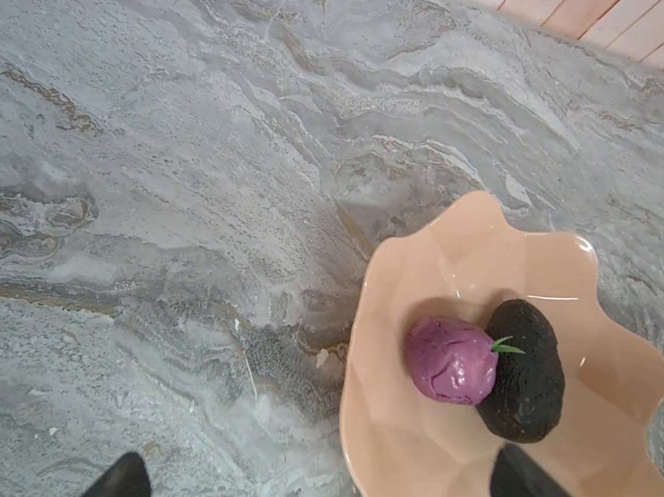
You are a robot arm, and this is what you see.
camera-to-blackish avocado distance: 25.8 centimeters
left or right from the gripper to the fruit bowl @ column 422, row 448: right
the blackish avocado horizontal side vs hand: right
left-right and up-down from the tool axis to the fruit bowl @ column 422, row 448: 7.1 centimeters to the right, 15.2 centimeters down
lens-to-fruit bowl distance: 27.3 centimeters
